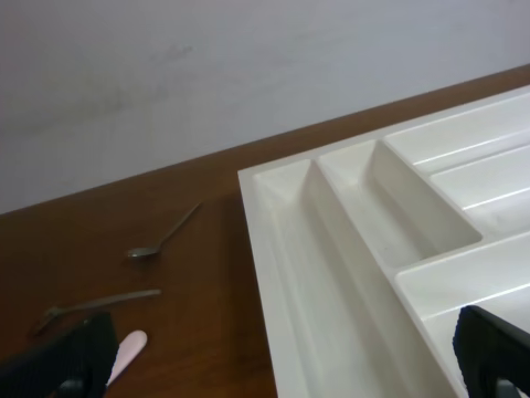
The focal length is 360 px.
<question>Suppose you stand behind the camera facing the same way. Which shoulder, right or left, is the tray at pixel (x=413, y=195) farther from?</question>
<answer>left</answer>
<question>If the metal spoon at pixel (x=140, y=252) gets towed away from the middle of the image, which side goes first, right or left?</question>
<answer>left</answer>
